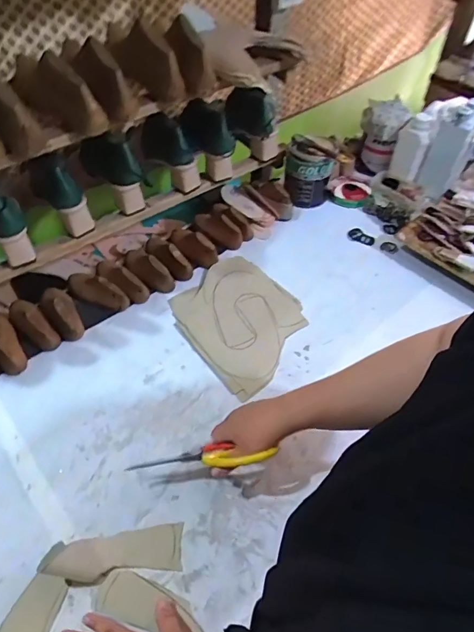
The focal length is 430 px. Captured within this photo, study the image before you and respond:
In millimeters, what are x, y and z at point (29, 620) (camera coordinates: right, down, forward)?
(-260, 382, 537)

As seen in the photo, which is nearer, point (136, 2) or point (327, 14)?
point (136, 2)

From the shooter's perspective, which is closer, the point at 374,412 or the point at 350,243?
the point at 374,412

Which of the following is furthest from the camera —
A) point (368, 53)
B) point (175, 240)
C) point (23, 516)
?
point (368, 53)

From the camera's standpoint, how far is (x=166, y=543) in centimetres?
58.6

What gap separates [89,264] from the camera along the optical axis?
1.103 m

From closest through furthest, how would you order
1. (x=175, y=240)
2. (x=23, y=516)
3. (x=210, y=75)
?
(x=23, y=516) < (x=210, y=75) < (x=175, y=240)

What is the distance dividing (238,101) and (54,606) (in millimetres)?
994

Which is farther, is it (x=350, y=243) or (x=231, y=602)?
(x=350, y=243)

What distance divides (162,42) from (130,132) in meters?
0.374

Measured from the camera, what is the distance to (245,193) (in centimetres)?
102.7

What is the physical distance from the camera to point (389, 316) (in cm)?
83.2

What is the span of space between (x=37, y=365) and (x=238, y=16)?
0.973 m

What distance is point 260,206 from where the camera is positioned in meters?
0.996

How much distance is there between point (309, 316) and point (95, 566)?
21.00 inches

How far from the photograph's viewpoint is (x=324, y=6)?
3.963 feet

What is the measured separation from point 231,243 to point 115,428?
0.454 metres

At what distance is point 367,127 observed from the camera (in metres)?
1.033

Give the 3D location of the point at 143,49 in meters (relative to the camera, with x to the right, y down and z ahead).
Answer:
(-0.150, -0.425, 0.696)

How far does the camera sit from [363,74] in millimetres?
1465

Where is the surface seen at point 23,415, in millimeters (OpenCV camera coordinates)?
(-343, 160, 695)

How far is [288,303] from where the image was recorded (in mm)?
839

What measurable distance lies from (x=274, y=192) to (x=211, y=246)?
248mm
